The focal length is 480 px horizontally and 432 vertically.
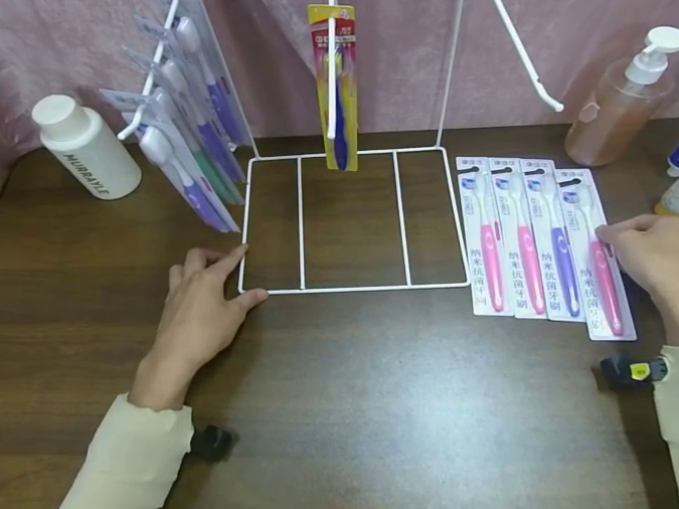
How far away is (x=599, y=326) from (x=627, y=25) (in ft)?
1.10

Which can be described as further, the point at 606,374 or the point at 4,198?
the point at 4,198

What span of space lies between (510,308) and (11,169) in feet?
2.24

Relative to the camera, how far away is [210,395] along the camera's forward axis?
0.51 m

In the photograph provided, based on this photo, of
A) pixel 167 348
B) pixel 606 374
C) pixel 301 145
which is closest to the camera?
pixel 167 348

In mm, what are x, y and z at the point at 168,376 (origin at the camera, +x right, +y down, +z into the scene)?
(-147, 115, 422)

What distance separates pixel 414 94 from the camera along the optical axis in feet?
1.89

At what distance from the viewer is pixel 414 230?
22.63 inches

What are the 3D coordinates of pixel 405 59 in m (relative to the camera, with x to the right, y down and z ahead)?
(0.073, -0.237, 0.517)

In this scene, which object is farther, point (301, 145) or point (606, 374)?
point (301, 145)

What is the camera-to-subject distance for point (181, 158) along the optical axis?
14.36 inches

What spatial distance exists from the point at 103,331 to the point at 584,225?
55.8 centimetres

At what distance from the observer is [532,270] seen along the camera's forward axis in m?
0.54

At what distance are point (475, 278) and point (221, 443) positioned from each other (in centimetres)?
31.6

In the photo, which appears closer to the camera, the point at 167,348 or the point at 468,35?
the point at 167,348

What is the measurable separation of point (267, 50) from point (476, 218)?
31.7 cm

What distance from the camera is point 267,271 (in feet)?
1.84

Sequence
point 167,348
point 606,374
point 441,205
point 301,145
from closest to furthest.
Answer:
1. point 167,348
2. point 606,374
3. point 441,205
4. point 301,145

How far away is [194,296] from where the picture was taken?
1.540ft

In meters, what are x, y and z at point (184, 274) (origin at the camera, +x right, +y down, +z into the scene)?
(-0.163, 0.023, 0.508)

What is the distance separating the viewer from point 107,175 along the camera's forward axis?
58.2 centimetres

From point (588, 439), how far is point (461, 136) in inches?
15.78

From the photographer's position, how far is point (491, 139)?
0.64 m
